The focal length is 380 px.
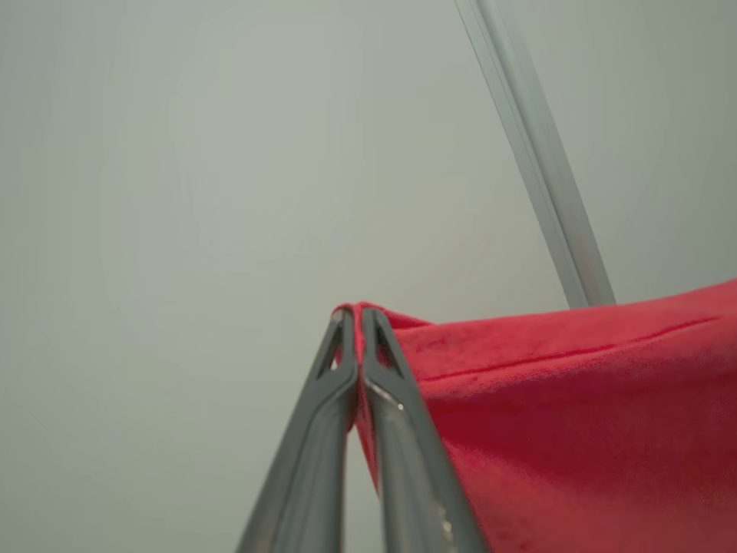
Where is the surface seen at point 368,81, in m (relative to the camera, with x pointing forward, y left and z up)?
(0.481, 0.000, 0.250)

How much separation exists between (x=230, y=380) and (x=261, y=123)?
0.32 metres

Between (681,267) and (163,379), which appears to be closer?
(163,379)

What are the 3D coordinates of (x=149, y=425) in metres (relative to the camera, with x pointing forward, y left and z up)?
(0.450, 0.262, -0.178)

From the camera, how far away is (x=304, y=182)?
1.550 ft

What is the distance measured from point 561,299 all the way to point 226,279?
0.43 m

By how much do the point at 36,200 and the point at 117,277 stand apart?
131 mm

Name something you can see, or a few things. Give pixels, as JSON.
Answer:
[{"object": "garment", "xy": [643, 400]}]

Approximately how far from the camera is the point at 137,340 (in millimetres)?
448

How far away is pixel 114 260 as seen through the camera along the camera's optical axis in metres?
0.44

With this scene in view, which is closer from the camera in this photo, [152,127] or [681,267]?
[152,127]

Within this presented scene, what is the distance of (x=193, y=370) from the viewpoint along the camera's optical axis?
0.46 meters

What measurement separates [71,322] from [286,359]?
25.6 cm

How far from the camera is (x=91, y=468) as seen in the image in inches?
17.33

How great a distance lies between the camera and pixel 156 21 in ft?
1.47

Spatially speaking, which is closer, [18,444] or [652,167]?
[18,444]

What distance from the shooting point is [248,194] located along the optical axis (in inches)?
18.26

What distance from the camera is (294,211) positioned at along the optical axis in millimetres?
471
